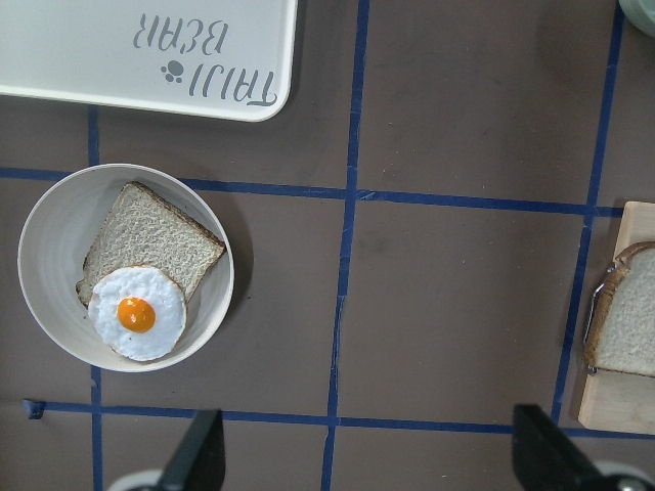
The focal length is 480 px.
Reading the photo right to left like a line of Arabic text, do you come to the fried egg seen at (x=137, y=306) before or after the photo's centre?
after
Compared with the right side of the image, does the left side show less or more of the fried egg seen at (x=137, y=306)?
more
